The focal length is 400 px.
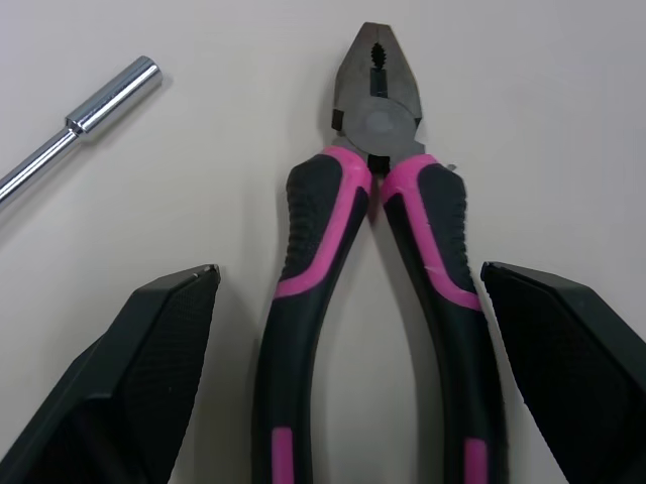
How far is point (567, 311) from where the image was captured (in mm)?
67

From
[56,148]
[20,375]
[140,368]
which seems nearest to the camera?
[140,368]

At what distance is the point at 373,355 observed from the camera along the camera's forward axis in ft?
0.32

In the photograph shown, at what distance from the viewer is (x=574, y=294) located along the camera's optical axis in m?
0.07

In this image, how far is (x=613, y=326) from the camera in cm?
6.3

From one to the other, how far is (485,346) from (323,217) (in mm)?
48

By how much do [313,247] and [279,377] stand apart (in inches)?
1.23

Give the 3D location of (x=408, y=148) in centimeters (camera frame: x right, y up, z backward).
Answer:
(2.5, 2.7, -11.1)

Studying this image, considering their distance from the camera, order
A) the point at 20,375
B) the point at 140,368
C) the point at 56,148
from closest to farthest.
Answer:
the point at 140,368 → the point at 20,375 → the point at 56,148

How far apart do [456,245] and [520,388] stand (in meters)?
0.03

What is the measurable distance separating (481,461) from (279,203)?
0.268 ft

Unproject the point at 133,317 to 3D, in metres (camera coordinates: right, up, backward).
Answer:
(-0.031, -0.012, -0.066)

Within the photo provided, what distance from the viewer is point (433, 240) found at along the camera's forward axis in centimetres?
9.4

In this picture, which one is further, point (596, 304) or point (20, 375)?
point (20, 375)

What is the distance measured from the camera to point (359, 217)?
104 mm

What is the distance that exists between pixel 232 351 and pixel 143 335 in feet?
0.13

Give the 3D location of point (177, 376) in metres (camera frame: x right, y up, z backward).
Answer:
(-0.026, -0.024, -0.073)

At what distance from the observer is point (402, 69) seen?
12.7cm

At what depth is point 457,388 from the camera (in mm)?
82

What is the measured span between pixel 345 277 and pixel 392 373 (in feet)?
0.09

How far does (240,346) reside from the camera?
0.326 feet

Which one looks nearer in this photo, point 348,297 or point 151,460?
point 151,460
